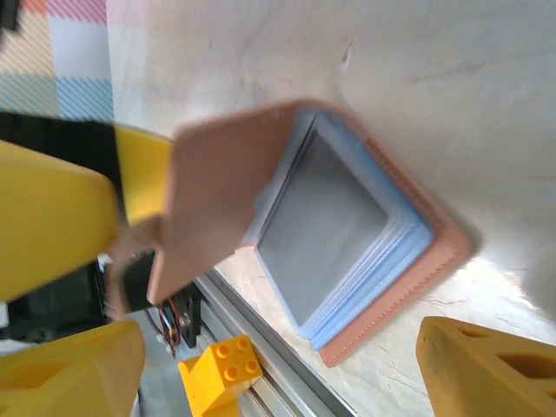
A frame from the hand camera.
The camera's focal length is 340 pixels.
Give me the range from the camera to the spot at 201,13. 251 mm
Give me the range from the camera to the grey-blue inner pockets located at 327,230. 157 mm
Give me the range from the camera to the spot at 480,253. 109 mm
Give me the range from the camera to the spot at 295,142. 158 mm
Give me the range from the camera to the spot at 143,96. 402 mm
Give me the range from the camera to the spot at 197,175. 118 mm
